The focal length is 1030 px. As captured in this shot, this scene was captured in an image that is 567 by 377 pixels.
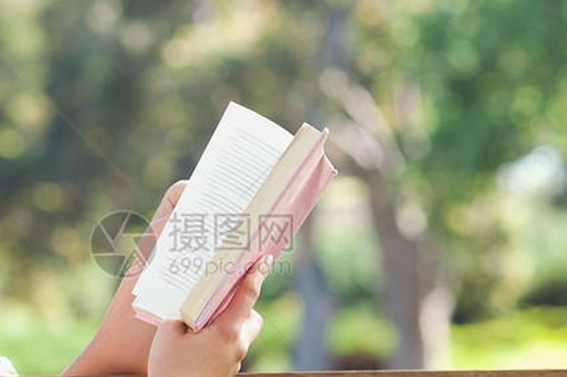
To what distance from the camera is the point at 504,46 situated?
7208mm

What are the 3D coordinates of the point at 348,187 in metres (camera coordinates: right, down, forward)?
(0.60, 0.00, 9.68)

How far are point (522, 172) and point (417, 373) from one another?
731 cm

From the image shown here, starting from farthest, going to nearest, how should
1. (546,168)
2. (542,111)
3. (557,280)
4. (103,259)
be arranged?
(557,280) → (546,168) → (542,111) → (103,259)

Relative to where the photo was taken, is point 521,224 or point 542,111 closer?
point 542,111

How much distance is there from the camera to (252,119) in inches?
43.7

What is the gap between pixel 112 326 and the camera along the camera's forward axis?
4.31 feet

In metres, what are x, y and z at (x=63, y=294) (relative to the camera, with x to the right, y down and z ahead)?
(-2.06, 1.00, 9.53)

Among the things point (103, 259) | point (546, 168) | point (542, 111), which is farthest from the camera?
point (546, 168)

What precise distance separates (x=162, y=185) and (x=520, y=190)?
11.7ft

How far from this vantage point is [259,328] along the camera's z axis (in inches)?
41.9

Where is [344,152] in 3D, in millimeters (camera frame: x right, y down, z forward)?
(486, -288, 8362)

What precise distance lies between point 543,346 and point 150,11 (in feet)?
18.4

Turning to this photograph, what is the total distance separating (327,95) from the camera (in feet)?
27.0

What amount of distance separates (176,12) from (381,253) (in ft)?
8.93

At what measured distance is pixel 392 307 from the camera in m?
9.01

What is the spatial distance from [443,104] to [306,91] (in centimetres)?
122

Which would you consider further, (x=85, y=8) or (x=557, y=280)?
(x=557, y=280)

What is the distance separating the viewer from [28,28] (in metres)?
8.57

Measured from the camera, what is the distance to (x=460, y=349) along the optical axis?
11392 millimetres

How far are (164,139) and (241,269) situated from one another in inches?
282

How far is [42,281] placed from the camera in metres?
9.45
